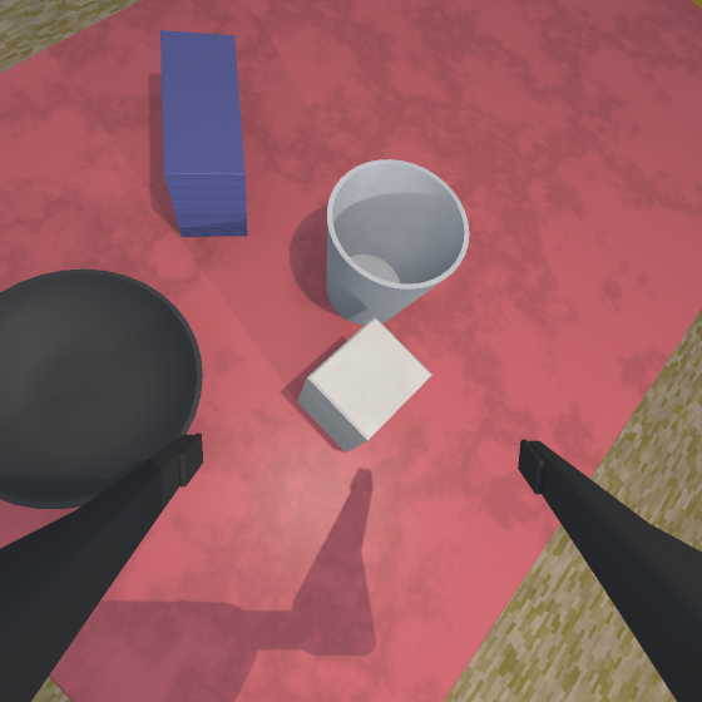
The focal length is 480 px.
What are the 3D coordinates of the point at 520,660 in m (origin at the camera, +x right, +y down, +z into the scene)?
(0.345, 0.628, 0.975)

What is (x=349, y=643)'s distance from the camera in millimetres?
282

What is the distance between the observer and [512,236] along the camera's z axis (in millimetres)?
391

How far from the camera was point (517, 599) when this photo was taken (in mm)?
1009

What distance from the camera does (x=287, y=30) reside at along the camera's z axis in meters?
0.411

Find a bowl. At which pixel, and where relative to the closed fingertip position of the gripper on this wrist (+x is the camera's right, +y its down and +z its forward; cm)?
(89, 384), offset (-16.3, -1.1, 14.2)

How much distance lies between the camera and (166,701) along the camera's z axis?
257 mm

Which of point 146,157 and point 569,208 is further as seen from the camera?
point 569,208

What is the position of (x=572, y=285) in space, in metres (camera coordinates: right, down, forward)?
(0.179, -0.053, 0.388)

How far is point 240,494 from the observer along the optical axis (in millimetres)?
295

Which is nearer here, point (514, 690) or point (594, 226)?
point (594, 226)

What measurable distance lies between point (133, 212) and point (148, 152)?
51 millimetres

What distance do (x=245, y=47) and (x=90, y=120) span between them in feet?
0.459

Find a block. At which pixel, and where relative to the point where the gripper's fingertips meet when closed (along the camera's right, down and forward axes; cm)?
(362, 385), offset (0.4, -1.3, 10.6)

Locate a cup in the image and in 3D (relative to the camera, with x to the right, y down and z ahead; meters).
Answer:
(390,238), at (0.028, -0.079, 0.336)

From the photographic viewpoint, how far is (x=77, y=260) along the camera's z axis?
319mm

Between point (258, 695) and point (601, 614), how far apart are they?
1.037 metres

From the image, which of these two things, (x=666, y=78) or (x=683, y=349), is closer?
(x=666, y=78)

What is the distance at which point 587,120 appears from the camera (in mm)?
446

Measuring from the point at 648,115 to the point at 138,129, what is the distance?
1.516ft
